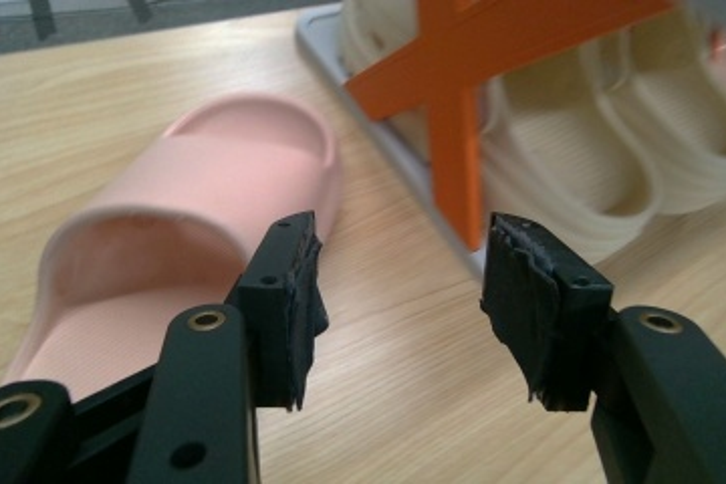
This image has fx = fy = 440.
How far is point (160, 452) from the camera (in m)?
0.048
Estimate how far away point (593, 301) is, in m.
0.074
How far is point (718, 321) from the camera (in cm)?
26.7
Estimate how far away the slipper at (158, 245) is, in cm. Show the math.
Actual size ≈ 16.8 cm
Opposite edges: (20, 347), (325, 125)
Apparent size = √((325 - 20)² + (347 - 125)²) = 377 px
Depth = focal length × actual size / apparent size = 440 × 16.8 / 377 = 19.6 cm
